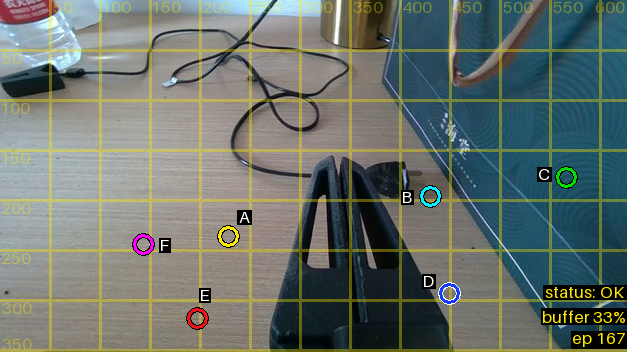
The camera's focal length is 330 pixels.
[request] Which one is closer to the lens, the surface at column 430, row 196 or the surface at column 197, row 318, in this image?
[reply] The surface at column 197, row 318, by the look of it.
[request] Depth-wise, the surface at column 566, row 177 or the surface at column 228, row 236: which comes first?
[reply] The surface at column 566, row 177 is in front.
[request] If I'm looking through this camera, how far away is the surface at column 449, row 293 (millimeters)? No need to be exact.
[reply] Maybe 223 millimeters.
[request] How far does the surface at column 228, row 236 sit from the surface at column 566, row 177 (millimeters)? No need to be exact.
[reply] My estimate is 220 millimeters.
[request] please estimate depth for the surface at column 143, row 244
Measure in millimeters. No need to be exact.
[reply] The depth is 244 millimeters.
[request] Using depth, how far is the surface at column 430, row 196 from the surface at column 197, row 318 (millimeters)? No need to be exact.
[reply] Just about 202 millimeters.
